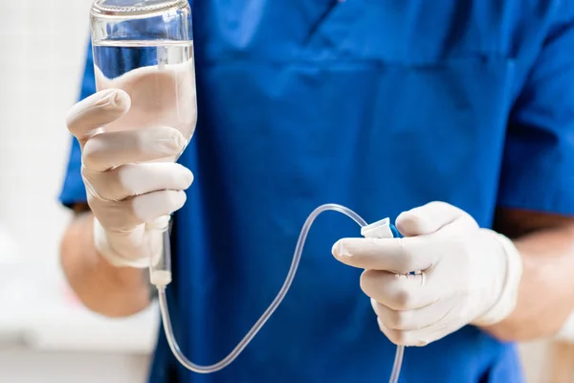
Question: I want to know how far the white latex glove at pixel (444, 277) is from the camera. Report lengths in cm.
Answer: 76.0 cm

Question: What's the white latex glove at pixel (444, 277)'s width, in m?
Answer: 0.110 m

